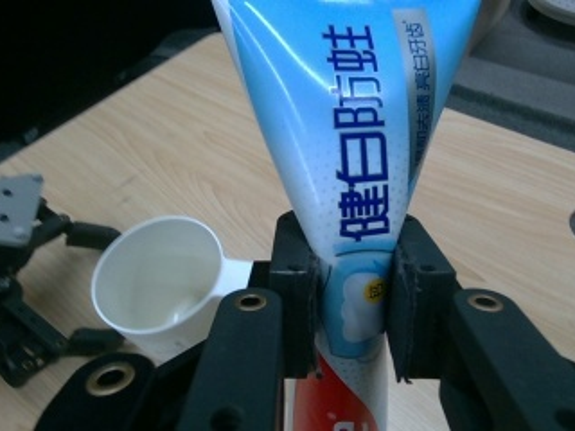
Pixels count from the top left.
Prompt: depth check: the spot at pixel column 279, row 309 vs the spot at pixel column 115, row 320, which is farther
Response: That would be the spot at pixel column 115, row 320.

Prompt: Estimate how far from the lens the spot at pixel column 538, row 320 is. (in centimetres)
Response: It's about 27.3 cm away.

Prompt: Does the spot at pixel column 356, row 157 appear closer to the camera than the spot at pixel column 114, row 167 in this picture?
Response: Yep.

